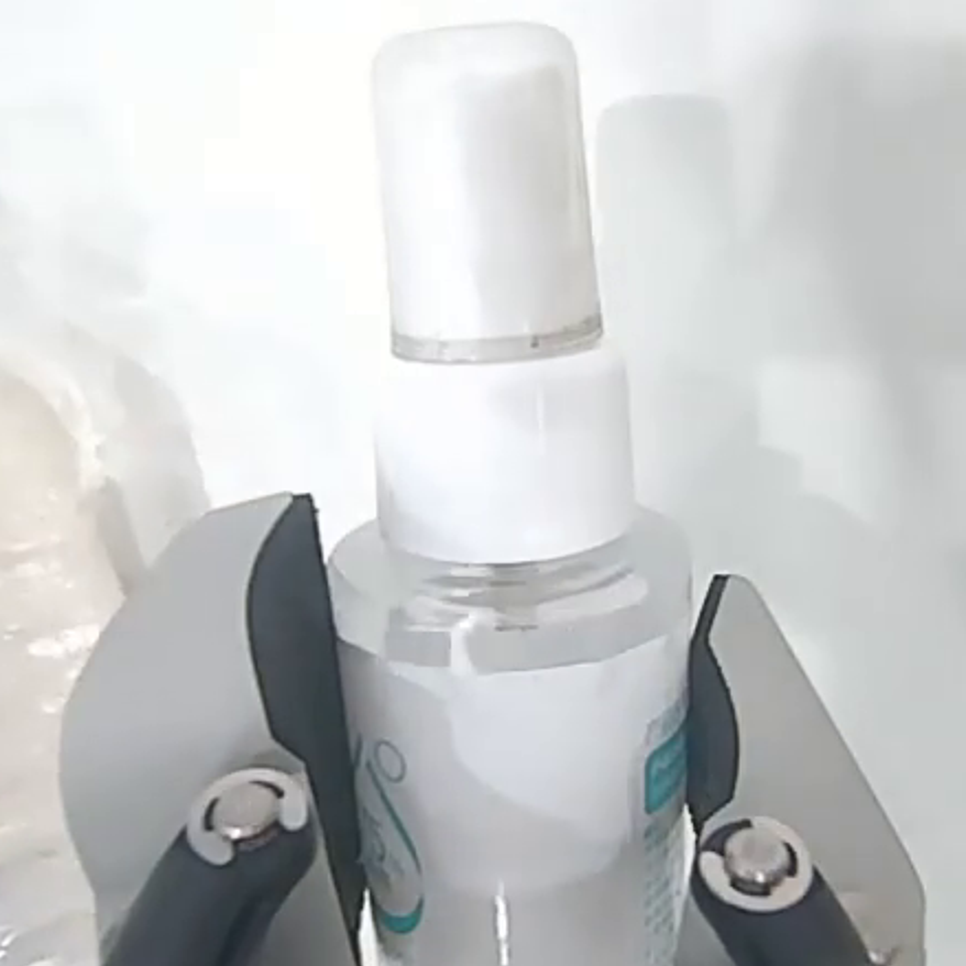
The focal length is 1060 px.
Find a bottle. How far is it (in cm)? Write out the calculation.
Pixel: (513, 617)
Edges: (343, 672), (686, 633)
Size in pixels = √((686 − 343)² + (672 − 633)²) = 345 px
True size ≈ 3.5 cm
Distance = focal length × true size / size in pixels = 1060 × 3.5 / 345 = 10.8 cm
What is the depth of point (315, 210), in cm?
15.9
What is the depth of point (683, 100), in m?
0.143
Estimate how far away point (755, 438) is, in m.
0.159
